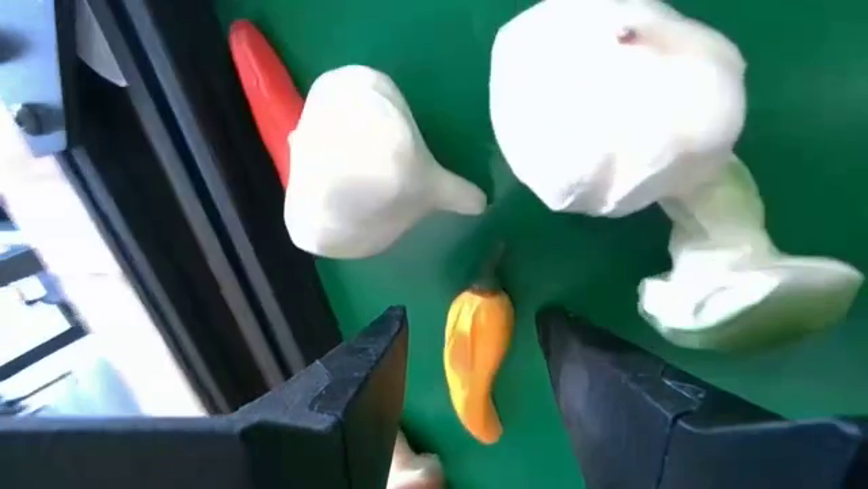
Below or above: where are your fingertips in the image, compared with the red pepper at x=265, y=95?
In the image, the fingertips are below the red pepper at x=265, y=95.
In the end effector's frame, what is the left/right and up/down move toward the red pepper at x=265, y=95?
Shift 5.1 cm left and 5.4 cm up.
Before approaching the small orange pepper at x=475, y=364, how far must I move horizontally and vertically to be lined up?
Slide 0.1 cm left and 1.0 cm down.
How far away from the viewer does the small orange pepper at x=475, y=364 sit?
It's 11.1 cm away.
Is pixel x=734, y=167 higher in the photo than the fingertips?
Yes.
